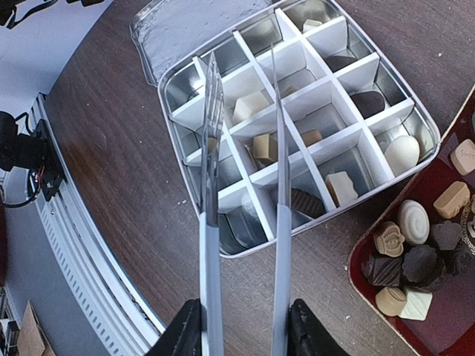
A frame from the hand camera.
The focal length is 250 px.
Query: How far ahead of the fingertips, along the approach axis, is the chocolate at (381, 270)? Report lengths in inches.
Result: 2.3 inches
Query: what's the side-to-side gap from the fingers to the red tray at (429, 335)
Report lengths in inches.
Result: 6.4 inches to the right
Query: Find the depth of the red tray. Report lengths in inches.
Result: 5.7 inches
Query: Does the chocolate at (381, 270) sit on the left-hand side of the gripper in this picture?
Result: no
